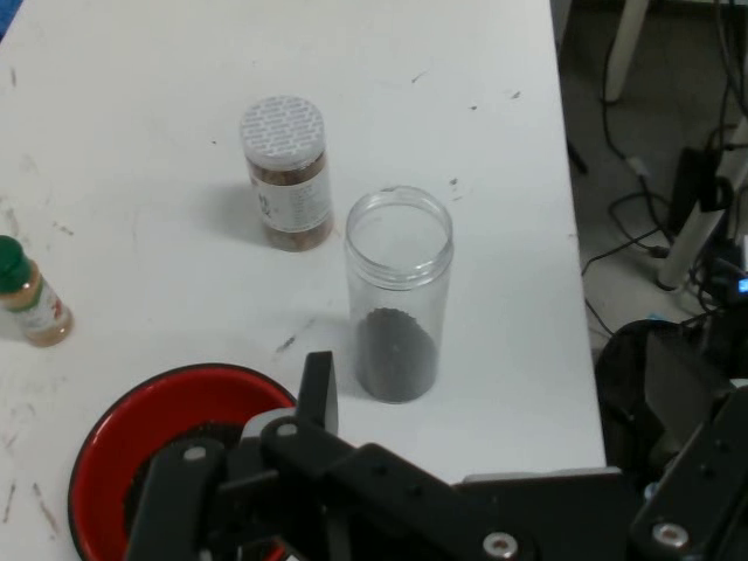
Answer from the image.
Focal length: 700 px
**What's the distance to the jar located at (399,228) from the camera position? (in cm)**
39.7 centimeters

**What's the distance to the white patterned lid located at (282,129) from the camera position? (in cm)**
52.3 centimeters

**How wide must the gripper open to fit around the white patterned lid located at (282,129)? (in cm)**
6.1 centimeters

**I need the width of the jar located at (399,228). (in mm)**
59 millimeters

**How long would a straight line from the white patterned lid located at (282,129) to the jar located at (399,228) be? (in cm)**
17.1 centimeters

